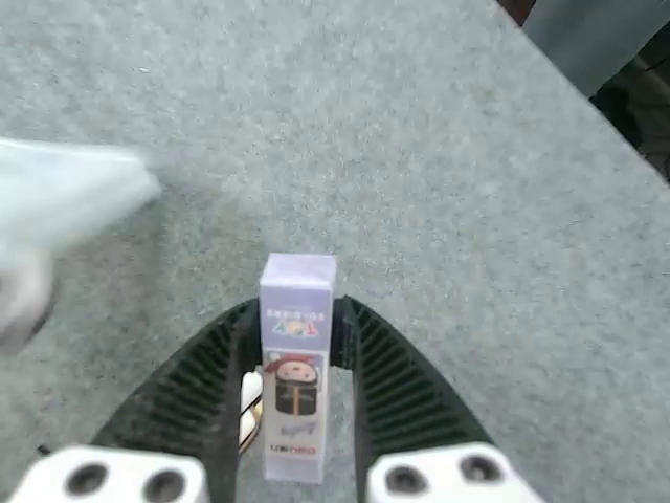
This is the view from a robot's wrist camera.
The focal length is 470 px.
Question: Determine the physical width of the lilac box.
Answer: 0.7 inches.

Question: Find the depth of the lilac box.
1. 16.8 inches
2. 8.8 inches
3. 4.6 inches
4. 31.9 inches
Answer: 3. 4.6 inches

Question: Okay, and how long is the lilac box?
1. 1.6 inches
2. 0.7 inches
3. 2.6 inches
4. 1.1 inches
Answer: 3. 2.6 inches

